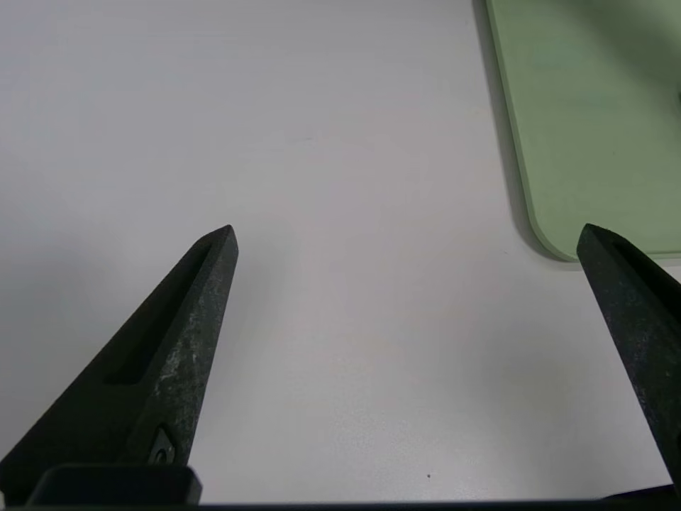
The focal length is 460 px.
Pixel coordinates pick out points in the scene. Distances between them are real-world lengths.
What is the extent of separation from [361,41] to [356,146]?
84 mm

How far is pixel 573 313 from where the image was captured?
11.55 inches

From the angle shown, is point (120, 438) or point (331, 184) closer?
point (120, 438)

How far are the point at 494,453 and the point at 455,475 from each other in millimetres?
27

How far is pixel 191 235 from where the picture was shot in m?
0.272

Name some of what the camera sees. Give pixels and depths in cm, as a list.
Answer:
- tray (559, 143): 32.6 cm

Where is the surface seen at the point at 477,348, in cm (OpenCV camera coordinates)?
(8.5, 5.7, 27.8)

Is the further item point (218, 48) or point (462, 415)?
point (218, 48)

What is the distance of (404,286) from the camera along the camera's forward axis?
282mm

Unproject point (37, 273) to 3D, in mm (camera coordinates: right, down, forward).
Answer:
(-163, 10, 256)

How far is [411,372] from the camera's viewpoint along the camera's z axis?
0.269 metres

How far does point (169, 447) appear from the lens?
8.1 centimetres

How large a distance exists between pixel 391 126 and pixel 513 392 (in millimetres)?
189

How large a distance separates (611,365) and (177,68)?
342 millimetres

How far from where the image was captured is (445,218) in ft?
0.977

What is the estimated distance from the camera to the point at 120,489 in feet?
0.192

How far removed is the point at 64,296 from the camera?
25.5 centimetres

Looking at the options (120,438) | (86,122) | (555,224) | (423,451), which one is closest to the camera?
(120,438)
